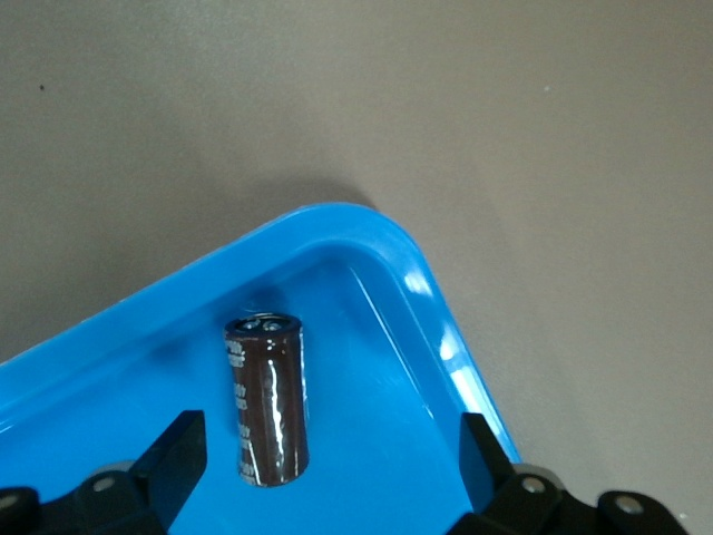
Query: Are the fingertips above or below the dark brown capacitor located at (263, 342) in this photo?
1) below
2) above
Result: 1
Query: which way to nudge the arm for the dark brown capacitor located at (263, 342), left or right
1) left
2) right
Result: 1
